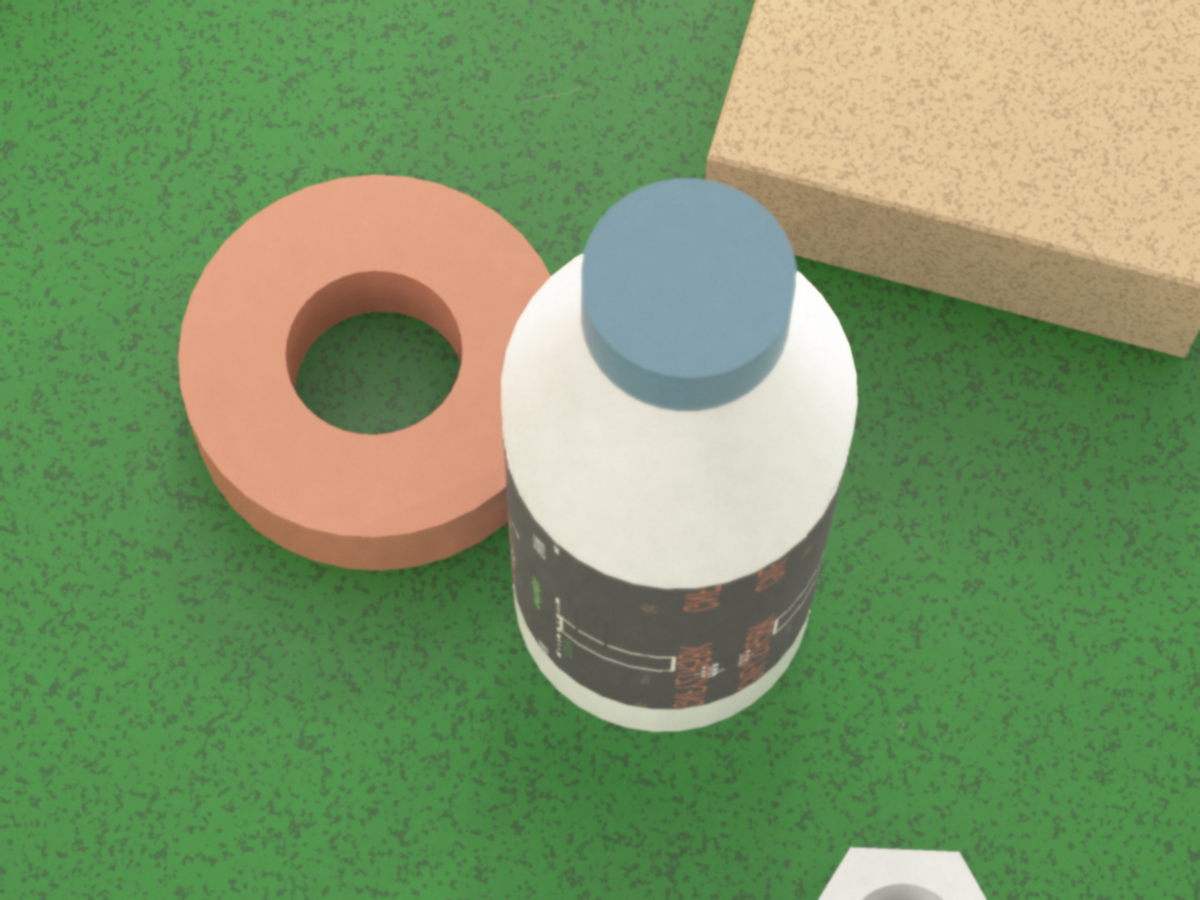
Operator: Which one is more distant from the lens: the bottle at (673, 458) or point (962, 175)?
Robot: Point (962, 175)
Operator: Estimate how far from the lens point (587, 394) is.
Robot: 43.6 centimetres
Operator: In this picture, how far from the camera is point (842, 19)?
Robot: 55.5 centimetres
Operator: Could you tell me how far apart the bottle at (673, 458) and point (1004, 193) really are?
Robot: 13.3 centimetres
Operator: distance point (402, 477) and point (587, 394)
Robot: 10.8 centimetres
